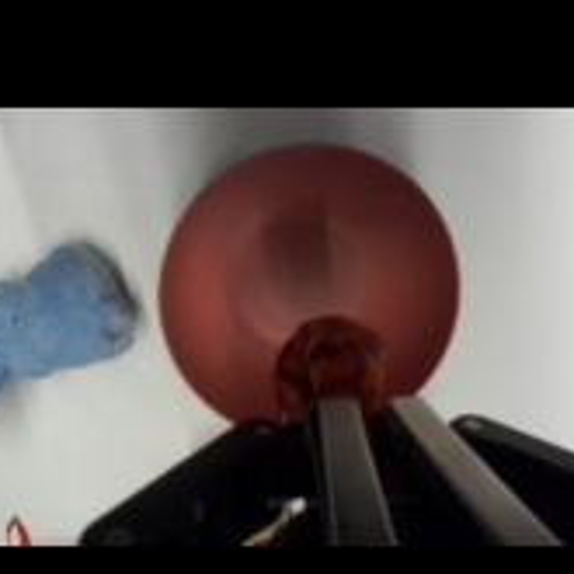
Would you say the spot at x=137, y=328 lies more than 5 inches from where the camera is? yes
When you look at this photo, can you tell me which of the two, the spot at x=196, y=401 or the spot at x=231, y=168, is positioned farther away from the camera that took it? the spot at x=196, y=401
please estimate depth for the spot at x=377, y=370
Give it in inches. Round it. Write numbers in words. five inches
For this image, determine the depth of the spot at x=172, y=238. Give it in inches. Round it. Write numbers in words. ten inches
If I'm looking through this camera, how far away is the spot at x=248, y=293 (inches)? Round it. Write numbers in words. twelve inches
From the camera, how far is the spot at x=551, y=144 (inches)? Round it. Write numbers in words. twelve inches
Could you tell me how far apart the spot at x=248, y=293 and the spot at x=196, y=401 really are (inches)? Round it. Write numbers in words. four inches
